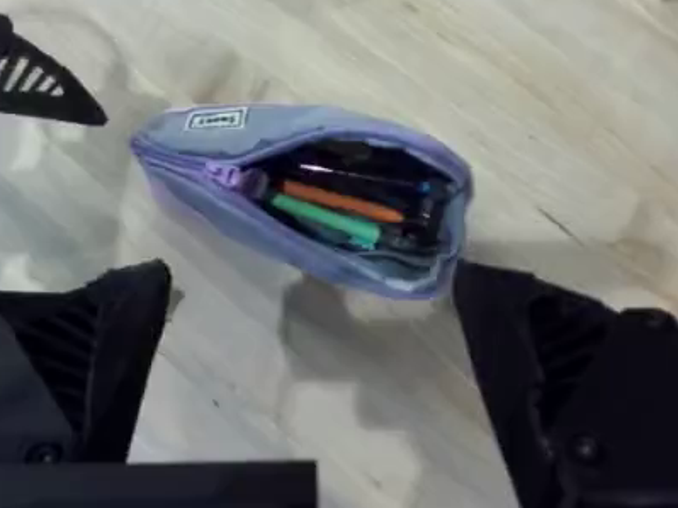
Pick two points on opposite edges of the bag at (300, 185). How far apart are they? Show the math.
Real size ≈ 20.6 cm
Opposite edges: (132, 140), (464, 230)
Apparent size = sqrt((464 - 132)^2 + (230 - 140)^2) = 344 px
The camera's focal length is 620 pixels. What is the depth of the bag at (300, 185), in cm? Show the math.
Depth = focal length * real size / apparent size = 620 * 20.6 / 344 = 37.1 cm
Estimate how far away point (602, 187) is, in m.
0.403
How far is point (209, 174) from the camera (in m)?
0.345
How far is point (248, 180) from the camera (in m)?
0.350
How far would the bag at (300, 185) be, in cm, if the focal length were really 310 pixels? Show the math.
Depth = focal length * real size / apparent size = 310 * 20.6 / 344 = 18.6 cm
